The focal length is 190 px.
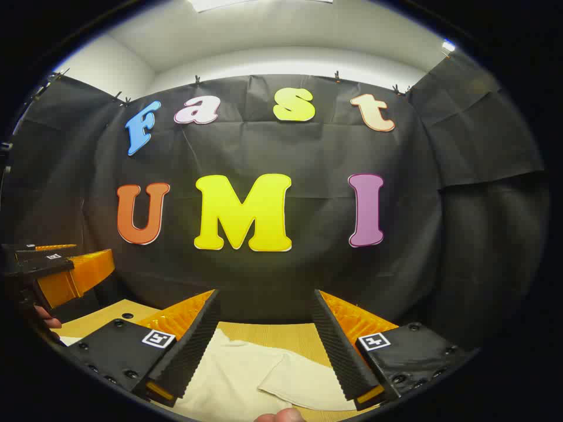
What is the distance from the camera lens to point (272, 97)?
0.72 m

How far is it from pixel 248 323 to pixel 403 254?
0.70m

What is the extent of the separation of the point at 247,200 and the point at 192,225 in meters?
0.24

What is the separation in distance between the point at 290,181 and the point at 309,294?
0.48m

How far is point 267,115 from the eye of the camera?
0.71 m

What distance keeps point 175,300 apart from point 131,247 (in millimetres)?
333

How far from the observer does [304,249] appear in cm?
64.4

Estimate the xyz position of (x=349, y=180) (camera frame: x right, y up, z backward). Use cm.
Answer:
(25.7, 13.0, -67.3)

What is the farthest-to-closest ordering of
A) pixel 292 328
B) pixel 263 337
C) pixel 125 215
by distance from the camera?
1. pixel 125 215
2. pixel 292 328
3. pixel 263 337

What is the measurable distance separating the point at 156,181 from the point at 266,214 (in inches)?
19.48

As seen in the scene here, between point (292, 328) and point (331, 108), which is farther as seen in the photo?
point (331, 108)

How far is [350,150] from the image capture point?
0.69 meters

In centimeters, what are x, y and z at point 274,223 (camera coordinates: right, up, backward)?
(-2.5, -4.9, -64.9)

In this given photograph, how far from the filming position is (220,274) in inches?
24.75

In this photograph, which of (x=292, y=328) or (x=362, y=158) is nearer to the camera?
(x=292, y=328)

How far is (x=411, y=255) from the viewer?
641 mm

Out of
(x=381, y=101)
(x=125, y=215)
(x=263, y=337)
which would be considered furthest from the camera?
(x=381, y=101)

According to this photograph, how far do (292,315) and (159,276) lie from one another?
0.57 m

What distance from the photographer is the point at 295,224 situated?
2.138 ft

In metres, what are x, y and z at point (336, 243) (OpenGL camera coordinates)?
(0.198, -0.131, -0.649)

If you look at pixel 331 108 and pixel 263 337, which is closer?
pixel 263 337

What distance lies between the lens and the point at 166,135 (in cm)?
67.7

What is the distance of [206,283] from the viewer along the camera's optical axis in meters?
0.62
